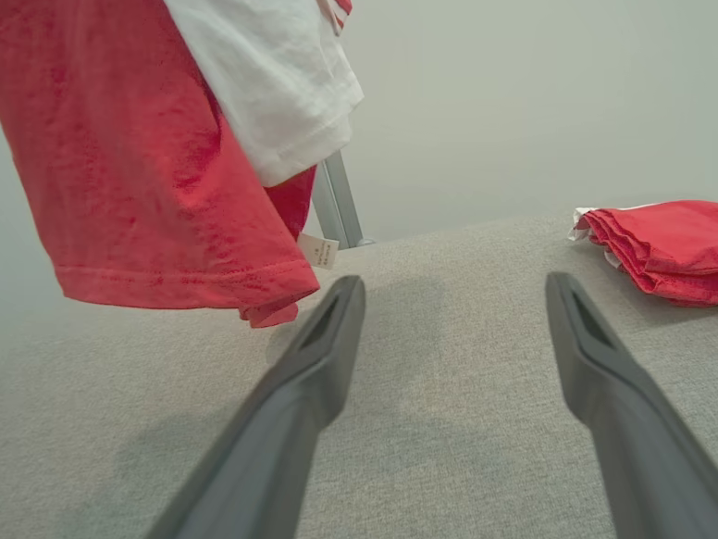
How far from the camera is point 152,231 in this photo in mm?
240

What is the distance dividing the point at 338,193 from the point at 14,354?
0.508 metres

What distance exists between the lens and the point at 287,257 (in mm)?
238

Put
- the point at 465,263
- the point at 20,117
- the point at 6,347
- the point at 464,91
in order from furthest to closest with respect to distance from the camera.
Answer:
the point at 464,91, the point at 6,347, the point at 465,263, the point at 20,117

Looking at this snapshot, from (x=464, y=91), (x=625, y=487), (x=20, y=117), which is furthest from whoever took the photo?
(x=464, y=91)

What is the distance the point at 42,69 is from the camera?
23.1 centimetres

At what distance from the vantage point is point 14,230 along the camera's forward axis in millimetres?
908

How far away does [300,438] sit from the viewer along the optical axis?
0.075 meters

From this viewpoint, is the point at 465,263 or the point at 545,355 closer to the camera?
the point at 545,355

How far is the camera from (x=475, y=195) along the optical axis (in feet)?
2.715

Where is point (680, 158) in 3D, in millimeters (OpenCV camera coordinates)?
(597, -206, 758)

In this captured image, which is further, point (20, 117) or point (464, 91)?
point (464, 91)

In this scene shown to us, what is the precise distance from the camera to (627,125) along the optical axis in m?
0.743

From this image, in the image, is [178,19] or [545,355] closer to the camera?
[178,19]

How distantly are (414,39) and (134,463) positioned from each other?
0.678 m

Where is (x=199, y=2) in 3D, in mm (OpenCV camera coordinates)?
(-67, -113, 200)

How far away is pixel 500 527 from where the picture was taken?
212mm

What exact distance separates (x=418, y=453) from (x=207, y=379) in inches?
7.07

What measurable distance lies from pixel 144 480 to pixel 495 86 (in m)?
0.714

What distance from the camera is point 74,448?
33.7 cm

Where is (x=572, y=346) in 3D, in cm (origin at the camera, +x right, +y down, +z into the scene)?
(4.0, 1.5, 8.2)

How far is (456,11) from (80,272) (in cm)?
66.7

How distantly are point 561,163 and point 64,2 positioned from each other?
75.9 cm
